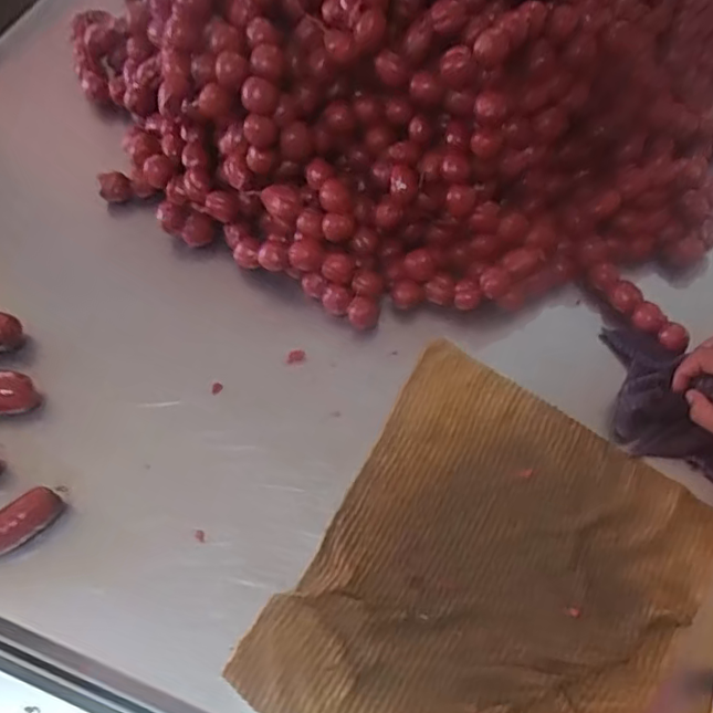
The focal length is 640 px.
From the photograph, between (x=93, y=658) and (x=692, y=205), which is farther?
(x=692, y=205)

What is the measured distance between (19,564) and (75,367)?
0.711ft

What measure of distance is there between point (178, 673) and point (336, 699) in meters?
0.147

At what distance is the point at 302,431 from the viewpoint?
2.215ft

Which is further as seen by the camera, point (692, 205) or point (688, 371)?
point (692, 205)

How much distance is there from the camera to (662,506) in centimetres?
59.9

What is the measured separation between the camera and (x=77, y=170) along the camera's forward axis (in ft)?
2.896

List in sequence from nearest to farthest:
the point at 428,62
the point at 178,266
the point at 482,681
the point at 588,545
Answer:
1. the point at 482,681
2. the point at 588,545
3. the point at 428,62
4. the point at 178,266

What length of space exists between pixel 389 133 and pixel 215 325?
29.3 centimetres

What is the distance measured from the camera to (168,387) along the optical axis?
0.709 metres

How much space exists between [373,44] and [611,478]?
514mm

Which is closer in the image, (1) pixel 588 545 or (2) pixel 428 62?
(1) pixel 588 545

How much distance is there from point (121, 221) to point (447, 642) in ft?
2.096

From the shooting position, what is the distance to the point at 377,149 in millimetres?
766

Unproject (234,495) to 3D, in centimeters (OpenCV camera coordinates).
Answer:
(-12.1, 14.2, 64.0)

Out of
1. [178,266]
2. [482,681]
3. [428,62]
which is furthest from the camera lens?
[178,266]

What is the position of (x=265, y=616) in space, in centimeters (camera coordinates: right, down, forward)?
(-8.2, 23.7, 56.5)

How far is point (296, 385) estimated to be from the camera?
705mm

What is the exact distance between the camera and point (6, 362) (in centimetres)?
73.2

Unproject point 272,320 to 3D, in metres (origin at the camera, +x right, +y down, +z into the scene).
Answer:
(-0.096, -0.040, 0.759)

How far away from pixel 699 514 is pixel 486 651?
0.861ft

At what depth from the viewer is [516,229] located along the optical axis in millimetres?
720

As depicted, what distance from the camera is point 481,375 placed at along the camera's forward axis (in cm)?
69.2
